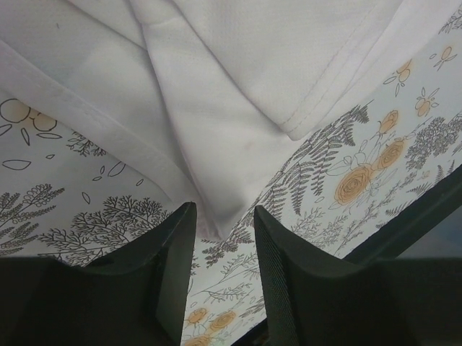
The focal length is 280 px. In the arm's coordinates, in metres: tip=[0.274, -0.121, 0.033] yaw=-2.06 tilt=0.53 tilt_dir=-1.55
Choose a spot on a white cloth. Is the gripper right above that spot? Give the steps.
White cloth: pixel (242, 68)
Spot straight below the gripper: (219, 205)
Gap right in the image ≈ 0.012 m
Gap up in the image ≈ 0.070 m
Image right, in the arm's axes = (cos(yaw), sin(yaw)) = (cos(-2.06), sin(-2.06)) = (-0.470, -0.883)
Image up, in the arm's axes = (-sin(yaw), cos(yaw)) = (0.883, -0.470)
Move = gap right * image right + gap up * image up = 0.012 * (-0.470, -0.883) + 0.070 * (0.883, -0.470) = (0.056, -0.043) m
Target = tip + move = (0.274, -0.121) + (0.056, -0.043) = (0.330, -0.164) m
Distance to move = sqrt(0.056^2 + (-0.043)^2) = 0.071 m
Lined up (within 0.02 m)? 0.071 >= 0.02, so no
